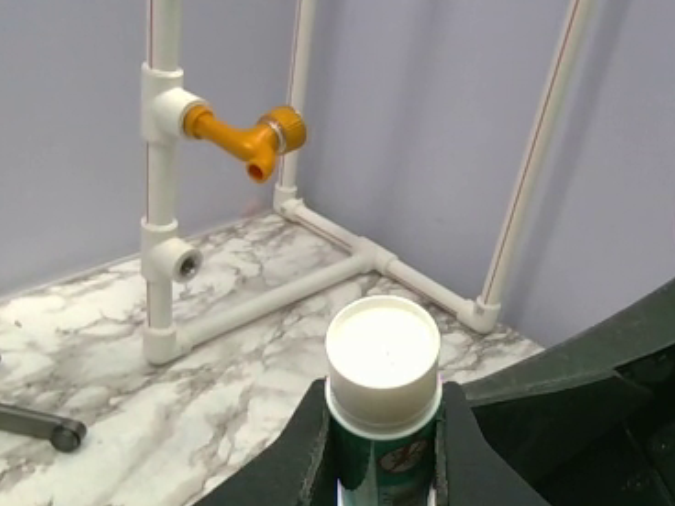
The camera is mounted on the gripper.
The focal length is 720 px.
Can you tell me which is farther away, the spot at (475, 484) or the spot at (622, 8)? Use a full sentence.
From the camera's viewpoint, the farther of the spot at (475, 484) and the spot at (622, 8) is the spot at (622, 8).
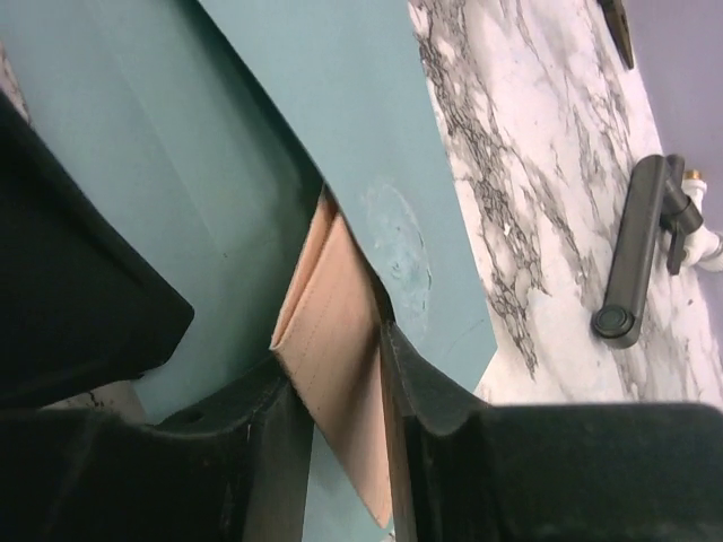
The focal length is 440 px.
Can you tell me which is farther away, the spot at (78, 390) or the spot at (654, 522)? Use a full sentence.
From the camera's viewpoint, the farther of the spot at (78, 390) and the spot at (654, 522) is the spot at (78, 390).
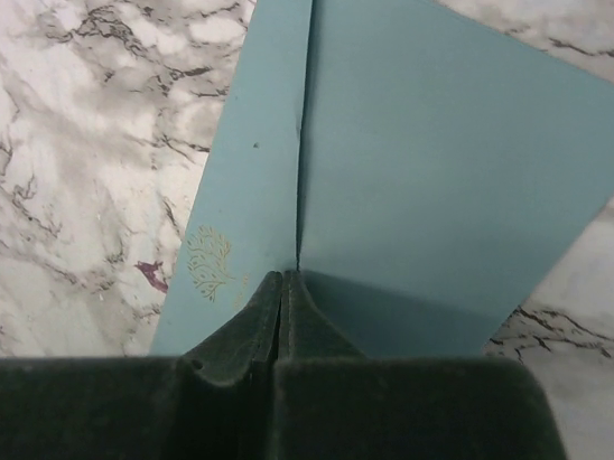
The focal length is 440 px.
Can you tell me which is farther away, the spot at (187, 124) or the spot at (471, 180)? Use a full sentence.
From the camera's viewpoint, the farther of the spot at (187, 124) and the spot at (471, 180) is the spot at (187, 124).
